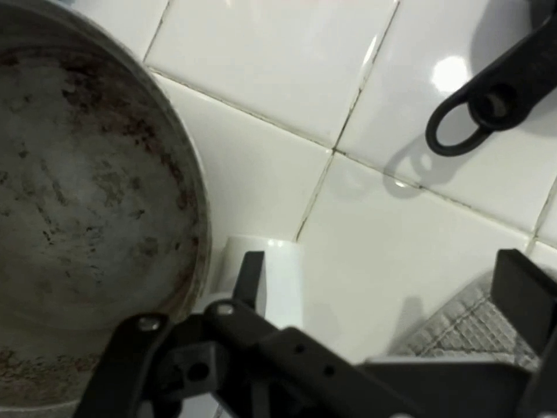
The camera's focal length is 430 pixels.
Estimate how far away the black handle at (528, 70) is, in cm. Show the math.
Actual size ≈ 2.3 cm
Opposite edges: (511, 48), (547, 94)
Size in pixels = √((547 − 511)² + (94 − 48)²) = 58 px
Depth = focal length × actual size ÷ size in pixels = 430 × 2.3 ÷ 58 = 17.1 cm
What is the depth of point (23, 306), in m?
0.210
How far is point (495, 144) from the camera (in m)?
0.220
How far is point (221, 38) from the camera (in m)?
0.226
